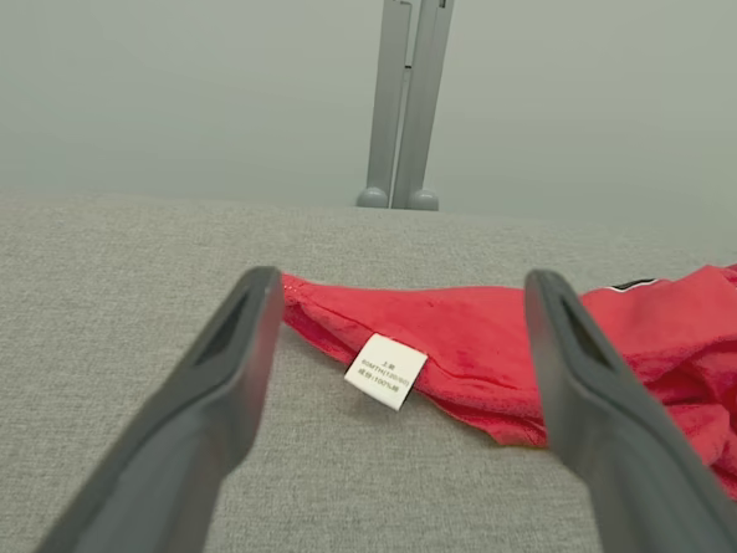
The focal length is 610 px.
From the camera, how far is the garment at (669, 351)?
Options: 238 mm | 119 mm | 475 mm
238 mm

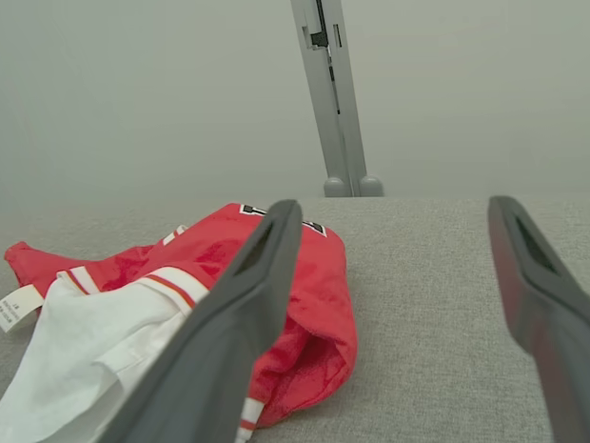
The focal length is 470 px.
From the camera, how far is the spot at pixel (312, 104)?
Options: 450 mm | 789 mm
789 mm

